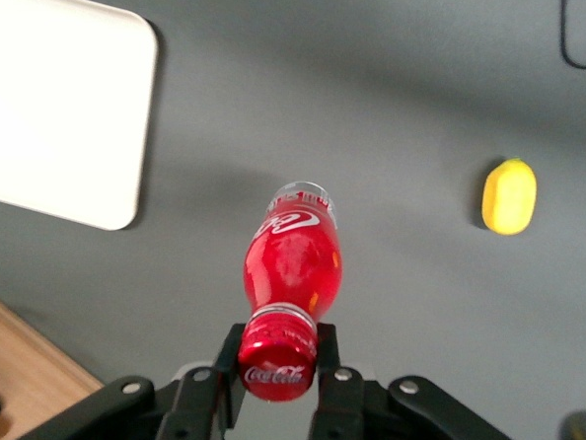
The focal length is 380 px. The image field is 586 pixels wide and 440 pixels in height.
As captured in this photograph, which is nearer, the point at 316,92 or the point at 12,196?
the point at 316,92

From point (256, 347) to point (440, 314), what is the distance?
442 millimetres

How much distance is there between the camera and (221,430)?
0.112m

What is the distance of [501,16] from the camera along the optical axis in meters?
0.398

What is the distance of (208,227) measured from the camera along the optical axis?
499 millimetres

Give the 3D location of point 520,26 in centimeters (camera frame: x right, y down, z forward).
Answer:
(24.6, -21.0, 39.9)

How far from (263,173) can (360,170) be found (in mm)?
118

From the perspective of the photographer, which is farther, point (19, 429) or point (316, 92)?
point (19, 429)

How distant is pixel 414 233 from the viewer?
474mm

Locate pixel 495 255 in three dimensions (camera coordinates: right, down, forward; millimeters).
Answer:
(256, 44, 472)

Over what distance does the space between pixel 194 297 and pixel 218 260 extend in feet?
0.220

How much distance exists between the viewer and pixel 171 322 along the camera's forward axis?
21.48 inches

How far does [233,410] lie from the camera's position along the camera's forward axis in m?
0.122

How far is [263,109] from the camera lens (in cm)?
45.0

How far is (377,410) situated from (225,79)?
1.377 ft

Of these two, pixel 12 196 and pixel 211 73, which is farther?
pixel 12 196

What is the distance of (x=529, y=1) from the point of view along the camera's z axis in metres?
0.392

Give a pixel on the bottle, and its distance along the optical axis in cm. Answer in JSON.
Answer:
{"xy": [291, 265], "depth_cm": 16.2}
